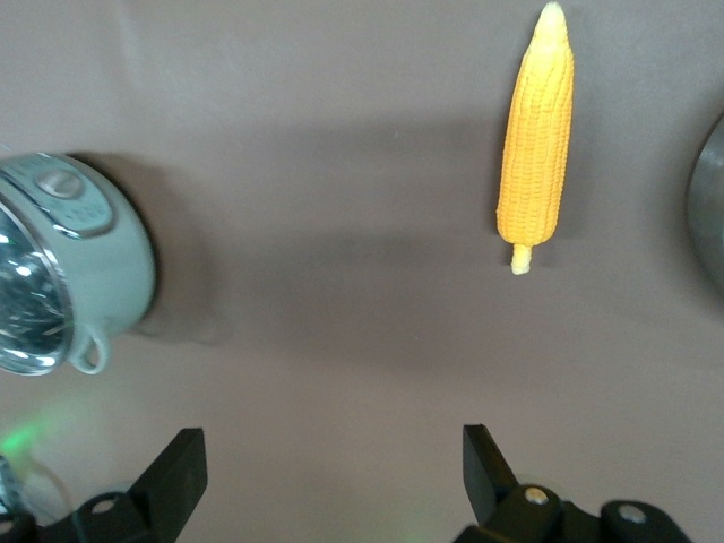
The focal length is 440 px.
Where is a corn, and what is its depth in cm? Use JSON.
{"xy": [537, 136], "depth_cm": 33.2}
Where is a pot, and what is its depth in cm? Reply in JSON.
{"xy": [57, 266], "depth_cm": 43.0}
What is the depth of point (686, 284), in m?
0.37
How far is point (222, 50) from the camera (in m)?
0.43
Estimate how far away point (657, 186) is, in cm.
35.1
